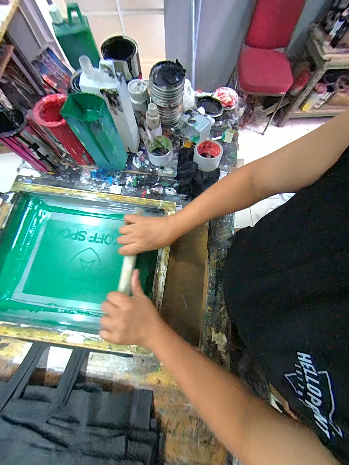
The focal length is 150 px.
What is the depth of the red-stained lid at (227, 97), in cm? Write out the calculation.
Edges: (218, 88), (235, 106)
True size ≈ 10.1 cm
Size in the image = √((235 − 218)² + (106 − 88)²) = 25 px
Depth = focal length × true size / size in the image = 150 × 10.1 / 25 = 60.6 cm
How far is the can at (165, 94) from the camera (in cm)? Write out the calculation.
Edges: (168, 60), (164, 127)
True size ≈ 21.7 cm
Size in the image = √((168 − 164)² + (127 − 60)²) = 67 px
Depth = focal length × true size / size in the image = 150 × 21.7 / 67 = 48.6 cm
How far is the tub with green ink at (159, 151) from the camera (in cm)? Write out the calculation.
Edges: (159, 135), (160, 167)
True size ≈ 10.6 cm
Size in the image = √((160 − 159)² + (167 − 135)²) = 32 px
Depth = focal length × true size / size in the image = 150 × 10.6 / 32 = 49.7 cm
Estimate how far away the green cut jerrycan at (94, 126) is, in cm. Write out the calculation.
Edges: (71, 92), (124, 168)
True size ≈ 26.6 cm
Size in the image = √((124 − 71)² + (168 − 92)²) = 93 px
Depth = focal length × true size / size in the image = 150 × 26.6 / 93 = 42.9 cm
